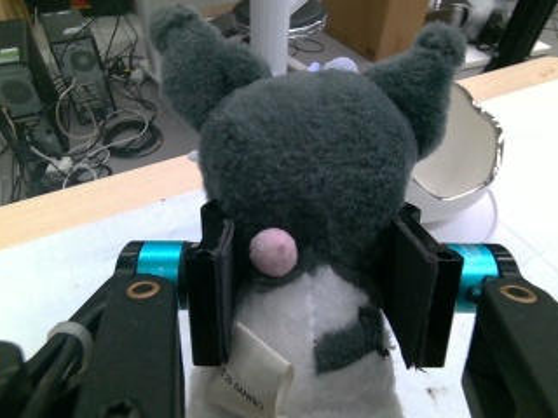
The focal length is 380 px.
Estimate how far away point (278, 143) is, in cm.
8.2
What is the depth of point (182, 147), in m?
1.445
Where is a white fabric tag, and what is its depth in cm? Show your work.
Position in the image: (255, 373)
Edges: (227, 363), (286, 392)
Size in pixels = sqrt((286 - 227)**2 + (392 - 363)**2) = 66 px
Actual size ~ 1.4 cm
Depth = focal length * actual size / size in pixels = 380 * 1.4 / 66 = 8.1 cm
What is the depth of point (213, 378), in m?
0.082
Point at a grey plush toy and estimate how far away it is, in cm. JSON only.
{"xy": [319, 175], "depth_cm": 8.1}
